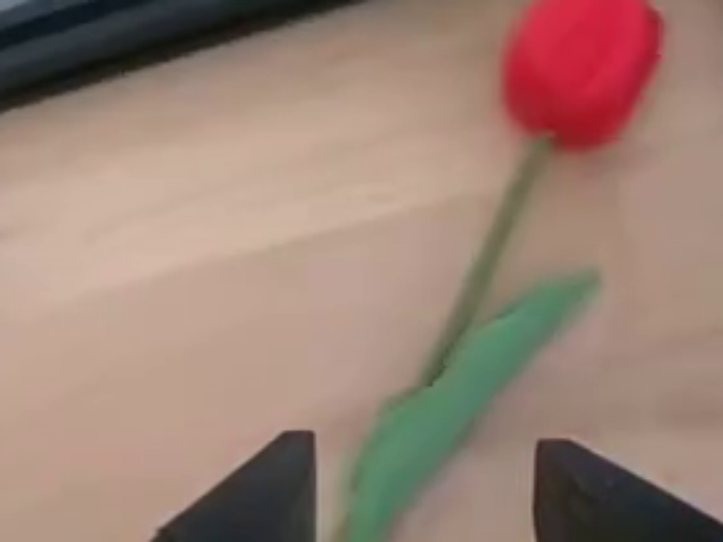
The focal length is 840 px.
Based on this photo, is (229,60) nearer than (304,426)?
No

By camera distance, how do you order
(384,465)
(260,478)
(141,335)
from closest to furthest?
(260,478) < (384,465) < (141,335)

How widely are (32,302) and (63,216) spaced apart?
0.088 ft

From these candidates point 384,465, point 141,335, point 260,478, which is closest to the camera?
point 260,478

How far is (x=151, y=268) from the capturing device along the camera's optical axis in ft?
0.785

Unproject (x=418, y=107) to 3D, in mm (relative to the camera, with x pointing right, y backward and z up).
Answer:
(16, -236, 45)

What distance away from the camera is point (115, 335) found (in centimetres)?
23.6

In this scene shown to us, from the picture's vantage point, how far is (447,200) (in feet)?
0.748

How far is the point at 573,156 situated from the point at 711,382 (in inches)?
2.65

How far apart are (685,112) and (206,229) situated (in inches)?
5.24

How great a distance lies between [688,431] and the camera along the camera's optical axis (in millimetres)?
204

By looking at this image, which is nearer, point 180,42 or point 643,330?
point 643,330

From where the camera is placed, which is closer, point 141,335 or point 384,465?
point 384,465

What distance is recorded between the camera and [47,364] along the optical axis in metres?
0.238

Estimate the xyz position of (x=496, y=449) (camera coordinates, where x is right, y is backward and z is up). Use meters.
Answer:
(0.034, -0.211, -0.045)

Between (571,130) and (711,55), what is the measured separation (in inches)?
1.86

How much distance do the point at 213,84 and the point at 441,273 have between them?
8.9 centimetres

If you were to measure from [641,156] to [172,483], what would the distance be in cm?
15.2

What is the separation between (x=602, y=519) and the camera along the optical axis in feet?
0.267

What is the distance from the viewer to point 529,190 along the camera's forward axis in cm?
22.4

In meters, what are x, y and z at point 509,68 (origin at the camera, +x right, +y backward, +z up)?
(0.037, -0.213, 0.050)

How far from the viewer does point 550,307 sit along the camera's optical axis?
213 millimetres

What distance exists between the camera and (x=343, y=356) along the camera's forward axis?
223 mm
